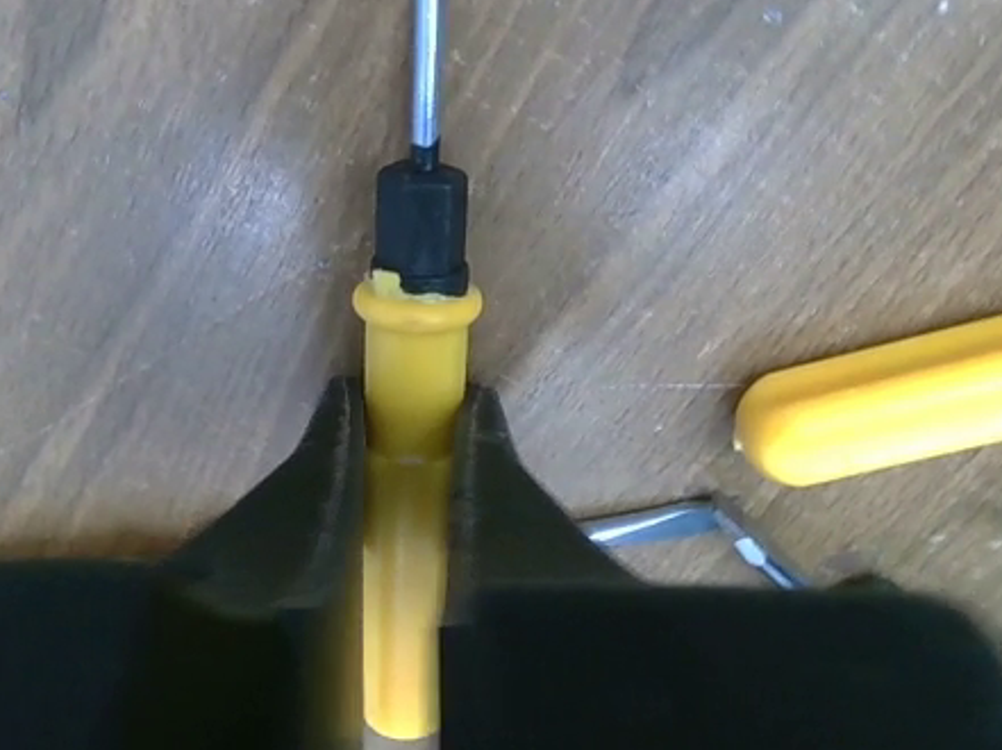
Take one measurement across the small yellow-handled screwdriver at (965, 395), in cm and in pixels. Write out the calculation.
Physical size: about 1.9 cm
Endpoints: (950, 328), (977, 445)
Size in the image = sqrt((977 - 950)^2 + (445 - 328)^2) = 120 px
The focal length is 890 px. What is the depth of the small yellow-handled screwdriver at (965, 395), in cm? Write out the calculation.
Distance = focal length * physical size / size in the image = 890 * 1.9 / 120 = 14.1 cm
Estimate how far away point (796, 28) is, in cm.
12.7
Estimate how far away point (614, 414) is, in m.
0.154
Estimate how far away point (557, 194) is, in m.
0.137
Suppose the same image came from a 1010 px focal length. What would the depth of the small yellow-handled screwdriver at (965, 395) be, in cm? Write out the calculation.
Distance = focal length * physical size / size in the image = 1010 * 1.9 / 120 = 16.0 cm
